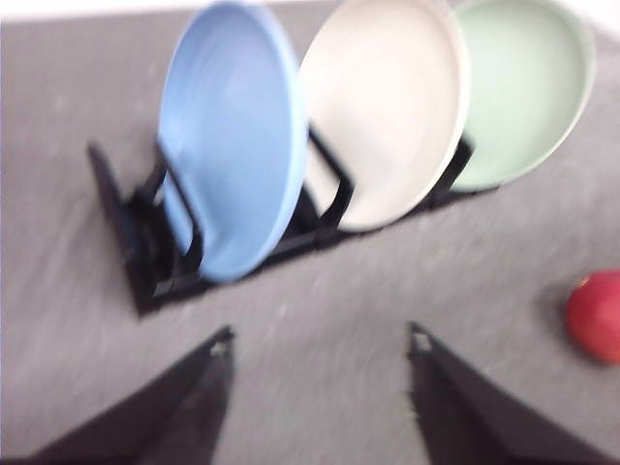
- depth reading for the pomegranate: 36.5 cm
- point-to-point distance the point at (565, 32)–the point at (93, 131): 48.9 cm
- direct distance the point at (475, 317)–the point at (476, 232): 10.8 cm
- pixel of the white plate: (387, 116)
